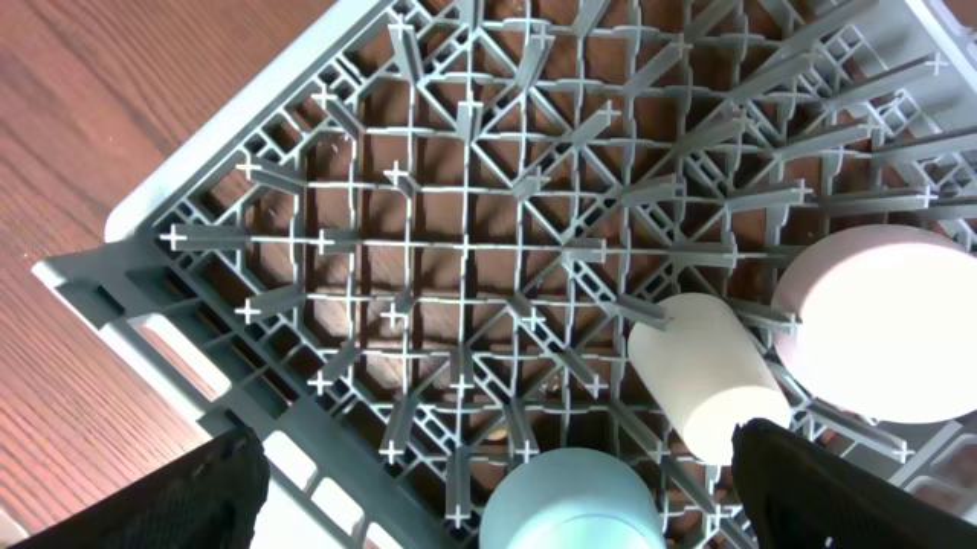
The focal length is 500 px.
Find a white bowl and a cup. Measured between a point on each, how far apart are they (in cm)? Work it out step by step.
White bowl: at (884, 324), depth ~ 27.0 cm
Cup: at (706, 378), depth ~ 26.6 cm
Offset across the image ~ 10.5 cm
Depth offset = 27.0 - 26.6 = 0.4 cm
Distance = sqrt(offset across the image**2 + depth offset**2) = sqrt(10.5**2 + 0.4**2) = 10.5 cm
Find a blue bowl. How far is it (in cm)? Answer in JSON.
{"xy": [573, 500], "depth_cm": 28.0}
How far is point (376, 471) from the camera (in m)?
0.342
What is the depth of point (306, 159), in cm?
33.6
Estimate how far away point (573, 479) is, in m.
0.295
